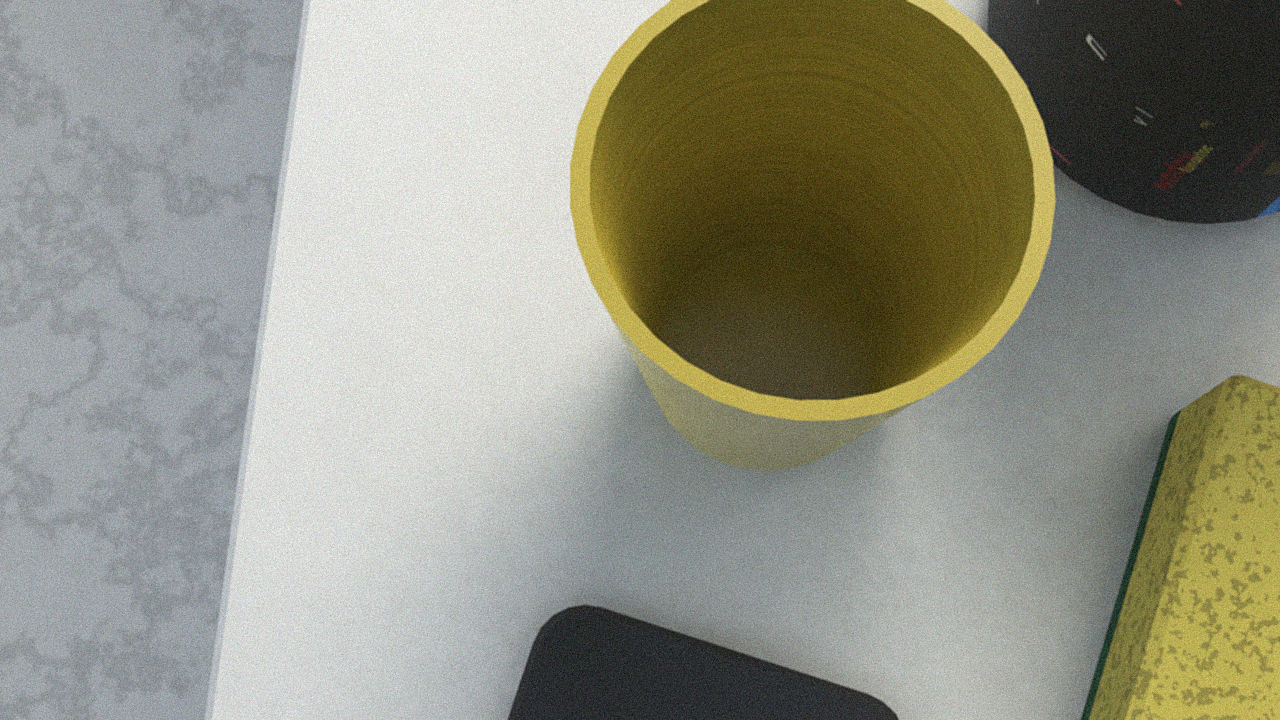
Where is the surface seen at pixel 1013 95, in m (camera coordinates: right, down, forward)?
(0.056, -0.040, 0.254)

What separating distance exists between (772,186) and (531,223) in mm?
59

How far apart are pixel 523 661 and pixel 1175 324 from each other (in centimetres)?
15.4

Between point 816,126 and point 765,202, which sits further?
point 765,202

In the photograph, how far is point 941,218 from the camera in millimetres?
296

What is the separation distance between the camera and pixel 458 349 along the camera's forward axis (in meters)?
0.356

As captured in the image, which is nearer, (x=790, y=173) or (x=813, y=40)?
(x=813, y=40)

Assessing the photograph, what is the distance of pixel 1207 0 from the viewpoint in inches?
10.70

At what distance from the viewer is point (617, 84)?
0.255 meters

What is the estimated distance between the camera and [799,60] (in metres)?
0.283

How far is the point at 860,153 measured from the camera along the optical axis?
0.307m

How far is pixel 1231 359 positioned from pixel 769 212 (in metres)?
0.103

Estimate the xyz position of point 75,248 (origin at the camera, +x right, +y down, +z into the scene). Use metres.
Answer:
(-0.387, -0.076, 1.155)

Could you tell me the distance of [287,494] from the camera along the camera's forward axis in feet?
1.145

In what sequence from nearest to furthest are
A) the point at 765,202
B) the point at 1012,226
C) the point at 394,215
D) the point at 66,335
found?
the point at 1012,226 → the point at 765,202 → the point at 394,215 → the point at 66,335

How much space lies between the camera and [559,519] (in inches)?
13.67

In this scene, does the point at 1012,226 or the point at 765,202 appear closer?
the point at 1012,226

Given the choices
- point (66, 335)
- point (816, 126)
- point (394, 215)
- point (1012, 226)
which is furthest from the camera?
point (66, 335)

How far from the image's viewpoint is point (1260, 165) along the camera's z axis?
32.0cm

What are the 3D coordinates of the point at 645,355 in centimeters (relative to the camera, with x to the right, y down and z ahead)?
(0.1, -0.1, 24.7)

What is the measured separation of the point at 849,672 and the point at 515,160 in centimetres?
12.9

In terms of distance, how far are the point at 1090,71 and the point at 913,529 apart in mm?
98

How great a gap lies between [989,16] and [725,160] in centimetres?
8.6
